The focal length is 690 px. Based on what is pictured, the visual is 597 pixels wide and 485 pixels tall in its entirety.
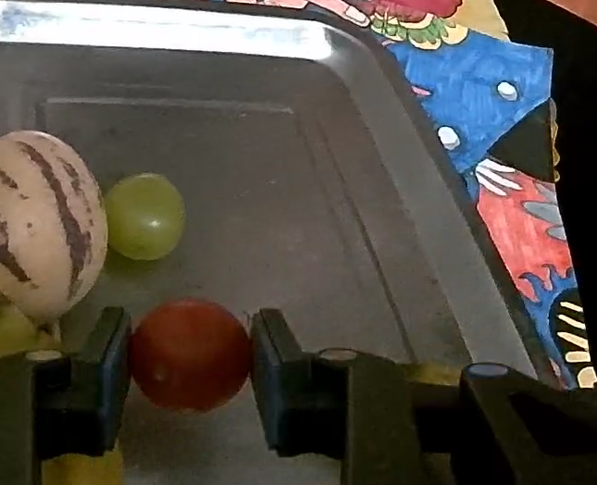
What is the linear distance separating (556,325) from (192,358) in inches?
6.90

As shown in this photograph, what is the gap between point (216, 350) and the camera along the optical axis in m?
0.14

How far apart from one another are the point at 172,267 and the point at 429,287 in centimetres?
9.1

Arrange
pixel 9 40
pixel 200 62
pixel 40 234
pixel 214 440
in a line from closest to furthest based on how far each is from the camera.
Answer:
pixel 40 234, pixel 214 440, pixel 9 40, pixel 200 62

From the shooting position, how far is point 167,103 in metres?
0.25

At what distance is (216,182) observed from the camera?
0.776 feet

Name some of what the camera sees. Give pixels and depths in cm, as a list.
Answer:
- red tomato (189, 354): 13.8 cm
- striped melon (6, 229): 14.5 cm
- green grape (147, 217): 19.6 cm
- metal tray (147, 16): 26.7 cm

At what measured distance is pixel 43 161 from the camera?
0.15 meters

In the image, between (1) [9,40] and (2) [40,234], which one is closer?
(2) [40,234]

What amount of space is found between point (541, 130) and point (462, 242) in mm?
115

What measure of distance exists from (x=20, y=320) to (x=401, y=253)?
142 mm

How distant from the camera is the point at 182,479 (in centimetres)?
17.0

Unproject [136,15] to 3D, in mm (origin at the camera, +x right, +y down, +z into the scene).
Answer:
(-65, -93, 265)

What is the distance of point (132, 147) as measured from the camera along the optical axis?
0.762 ft

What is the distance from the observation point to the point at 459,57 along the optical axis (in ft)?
1.07

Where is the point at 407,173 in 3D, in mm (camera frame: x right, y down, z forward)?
(43, -26, 267)

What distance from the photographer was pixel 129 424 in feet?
0.57
